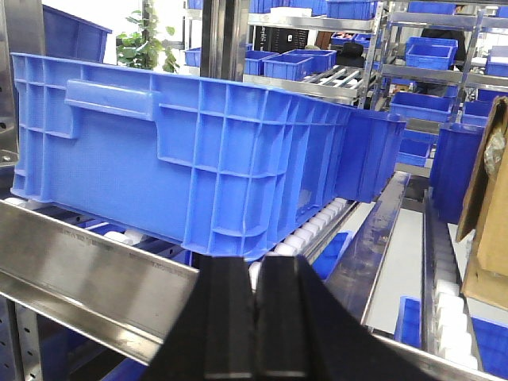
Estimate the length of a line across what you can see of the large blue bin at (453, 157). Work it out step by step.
True size ≈ 16.4 cm
Edges: (438, 214), (463, 124)
Size in pixels = sqrt((463 - 438)^2 + (214 - 124)^2) = 93 px
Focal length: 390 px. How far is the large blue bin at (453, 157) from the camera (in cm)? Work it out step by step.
Distance = focal length * true size / size in pixels = 390 * 16.4 / 93 = 68.8 cm
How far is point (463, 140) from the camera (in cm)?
66.9
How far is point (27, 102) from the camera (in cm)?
45.6
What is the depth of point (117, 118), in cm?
40.9
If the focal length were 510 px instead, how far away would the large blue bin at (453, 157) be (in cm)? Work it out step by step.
Distance = focal length * true size / size in pixels = 510 * 16.4 / 93 = 89.9 cm
